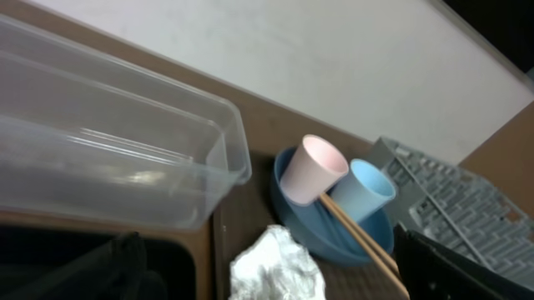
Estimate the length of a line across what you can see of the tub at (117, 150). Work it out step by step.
Real span ≈ 15.9 cm
Edges: (110, 220), (129, 62)
Span in the image = sqrt((129 - 110)^2 + (220 - 62)^2) = 159 px
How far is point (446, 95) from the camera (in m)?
0.76
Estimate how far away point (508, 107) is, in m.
0.84
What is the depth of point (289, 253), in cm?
31.6
